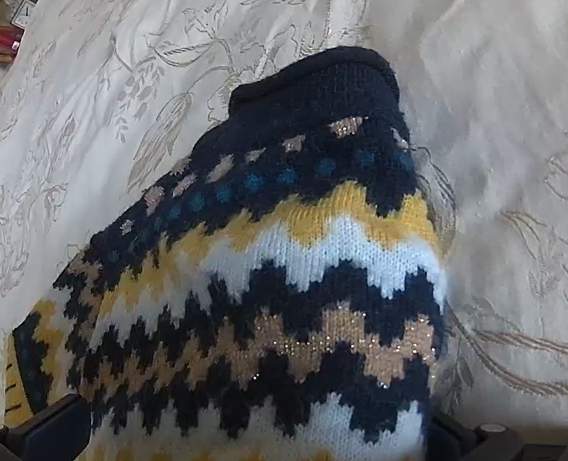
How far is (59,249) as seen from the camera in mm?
285

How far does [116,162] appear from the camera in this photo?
0.878 ft

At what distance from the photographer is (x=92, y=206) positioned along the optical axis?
0.886 feet

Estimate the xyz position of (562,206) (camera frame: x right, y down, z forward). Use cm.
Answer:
(6.9, -0.8, 10.1)

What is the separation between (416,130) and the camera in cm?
13.6

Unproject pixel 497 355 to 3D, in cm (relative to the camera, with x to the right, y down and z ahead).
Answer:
(5.2, 2.8, 10.0)

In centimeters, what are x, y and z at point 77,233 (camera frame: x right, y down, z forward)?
(-12.9, 0.0, 27.3)

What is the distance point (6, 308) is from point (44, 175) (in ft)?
0.393

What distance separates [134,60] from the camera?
12.20 inches

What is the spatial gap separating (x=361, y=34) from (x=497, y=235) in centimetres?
9.5

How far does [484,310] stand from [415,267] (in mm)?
22

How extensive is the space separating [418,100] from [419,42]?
0.081 ft

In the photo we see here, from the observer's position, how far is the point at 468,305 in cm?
11.0

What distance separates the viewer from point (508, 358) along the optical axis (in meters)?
0.098

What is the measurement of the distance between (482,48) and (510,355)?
0.092 metres

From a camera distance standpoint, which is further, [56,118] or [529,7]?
[56,118]

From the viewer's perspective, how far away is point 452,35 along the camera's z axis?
0.138m

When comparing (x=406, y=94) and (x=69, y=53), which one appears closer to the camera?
(x=406, y=94)

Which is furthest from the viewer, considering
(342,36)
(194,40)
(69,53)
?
(69,53)

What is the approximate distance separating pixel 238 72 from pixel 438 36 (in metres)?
0.101

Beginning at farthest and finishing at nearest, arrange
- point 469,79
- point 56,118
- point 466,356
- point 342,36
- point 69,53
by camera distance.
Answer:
1. point 69,53
2. point 56,118
3. point 342,36
4. point 469,79
5. point 466,356

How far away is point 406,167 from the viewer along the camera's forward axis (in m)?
0.120

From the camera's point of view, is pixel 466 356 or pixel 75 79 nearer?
pixel 466 356
